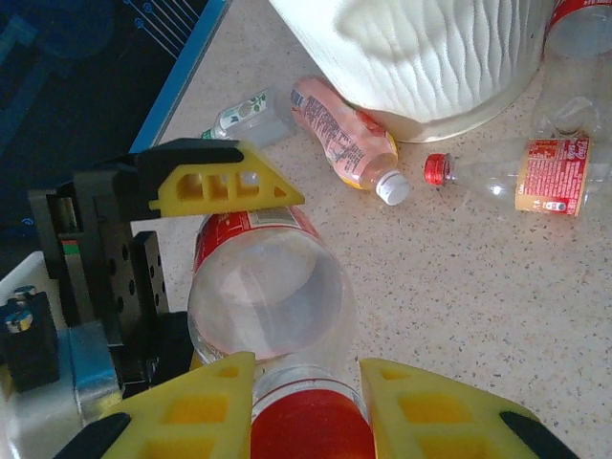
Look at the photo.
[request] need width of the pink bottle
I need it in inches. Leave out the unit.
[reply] 2.4
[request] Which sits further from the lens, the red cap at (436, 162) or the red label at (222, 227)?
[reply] red cap
